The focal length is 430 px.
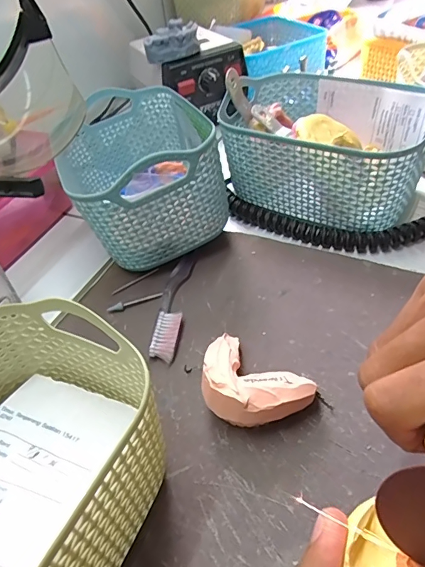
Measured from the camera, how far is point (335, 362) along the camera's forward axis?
0.272 m

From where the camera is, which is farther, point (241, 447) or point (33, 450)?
point (241, 447)

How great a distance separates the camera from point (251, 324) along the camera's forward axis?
303 millimetres

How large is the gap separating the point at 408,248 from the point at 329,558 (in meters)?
0.267

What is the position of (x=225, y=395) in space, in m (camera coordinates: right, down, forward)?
(0.007, 0.060, 0.229)

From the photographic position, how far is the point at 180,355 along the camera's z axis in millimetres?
290

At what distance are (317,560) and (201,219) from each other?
0.240 metres

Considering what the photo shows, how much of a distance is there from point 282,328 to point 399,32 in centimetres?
38.9

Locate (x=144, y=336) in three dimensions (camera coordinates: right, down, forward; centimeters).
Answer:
(-4.8, 3.7, 30.4)

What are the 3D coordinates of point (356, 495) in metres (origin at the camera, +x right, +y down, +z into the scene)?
(0.072, 0.107, 0.217)

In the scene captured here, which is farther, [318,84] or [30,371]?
[318,84]

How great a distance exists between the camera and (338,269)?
1.076 feet

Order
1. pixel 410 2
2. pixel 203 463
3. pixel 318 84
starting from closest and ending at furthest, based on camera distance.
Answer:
1. pixel 203 463
2. pixel 318 84
3. pixel 410 2

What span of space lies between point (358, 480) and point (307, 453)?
28mm

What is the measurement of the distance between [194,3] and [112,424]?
62.0 centimetres

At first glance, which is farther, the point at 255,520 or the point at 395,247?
the point at 395,247

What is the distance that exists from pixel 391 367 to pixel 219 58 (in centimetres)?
42.6

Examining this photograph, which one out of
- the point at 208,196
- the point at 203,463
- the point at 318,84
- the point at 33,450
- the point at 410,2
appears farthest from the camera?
the point at 410,2

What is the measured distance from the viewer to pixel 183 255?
349mm

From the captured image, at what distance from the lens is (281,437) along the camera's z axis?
0.793ft

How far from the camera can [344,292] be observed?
312 mm

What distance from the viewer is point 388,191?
0.313 metres

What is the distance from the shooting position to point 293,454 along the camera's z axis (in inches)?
9.24
